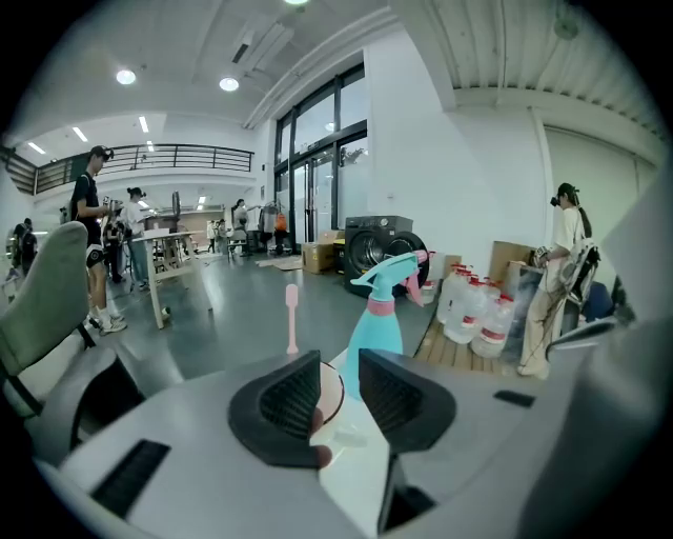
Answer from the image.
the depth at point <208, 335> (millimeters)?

939 mm

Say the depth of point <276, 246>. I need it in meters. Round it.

4.03 m

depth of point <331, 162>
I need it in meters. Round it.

2.90 m

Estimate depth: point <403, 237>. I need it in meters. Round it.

1.15 m

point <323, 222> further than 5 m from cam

No

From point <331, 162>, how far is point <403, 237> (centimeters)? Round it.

271 cm

